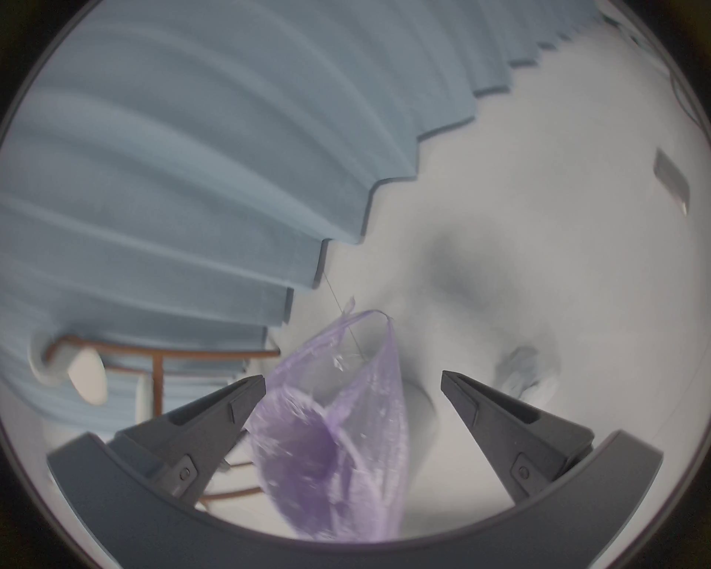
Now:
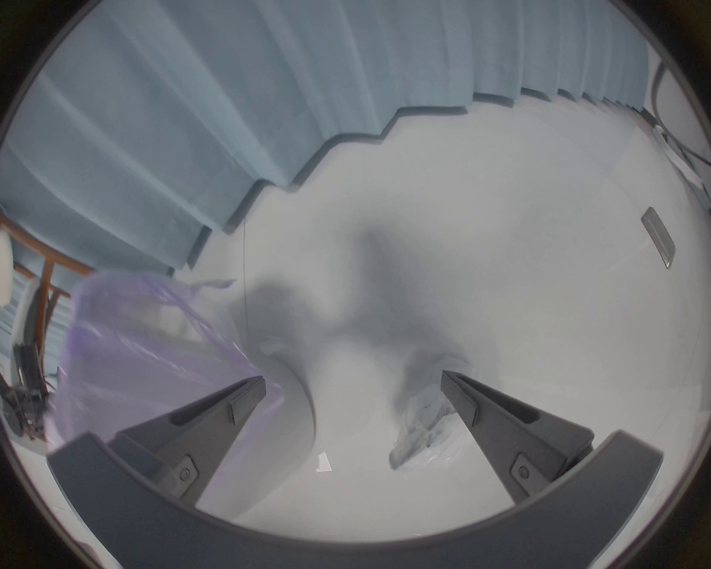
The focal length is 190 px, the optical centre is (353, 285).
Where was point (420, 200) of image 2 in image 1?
[470, 230]
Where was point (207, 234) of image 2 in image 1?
[291, 293]
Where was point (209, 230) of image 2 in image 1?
[292, 290]
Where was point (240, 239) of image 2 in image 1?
[327, 289]
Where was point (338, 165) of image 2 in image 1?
[389, 209]
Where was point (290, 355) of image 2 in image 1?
[409, 371]
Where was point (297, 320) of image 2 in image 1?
[406, 346]
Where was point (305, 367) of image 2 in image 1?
[422, 377]
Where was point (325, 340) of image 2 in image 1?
[432, 355]
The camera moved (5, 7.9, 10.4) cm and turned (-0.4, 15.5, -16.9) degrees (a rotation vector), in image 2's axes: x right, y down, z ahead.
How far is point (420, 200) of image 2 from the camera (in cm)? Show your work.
In image 1: (470, 230)
Lens distortion: too large to triangulate
Depth ≈ 26.8 cm
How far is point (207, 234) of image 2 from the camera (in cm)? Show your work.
In image 1: (291, 293)
Lens distortion: too large to triangulate
Depth ≈ 46.5 cm
